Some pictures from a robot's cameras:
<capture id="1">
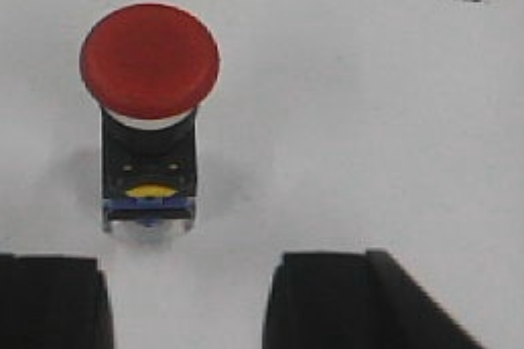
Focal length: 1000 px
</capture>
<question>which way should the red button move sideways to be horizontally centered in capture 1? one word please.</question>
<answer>right</answer>
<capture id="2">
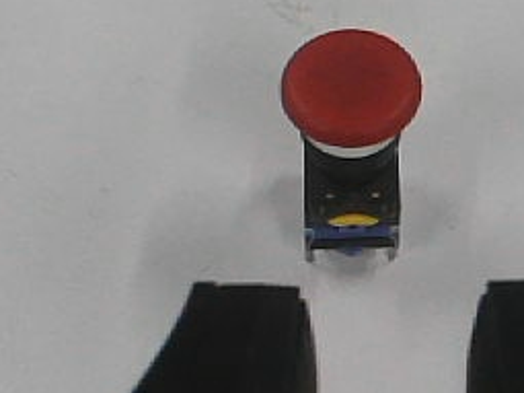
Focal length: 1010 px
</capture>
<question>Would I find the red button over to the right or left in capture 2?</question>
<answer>right</answer>
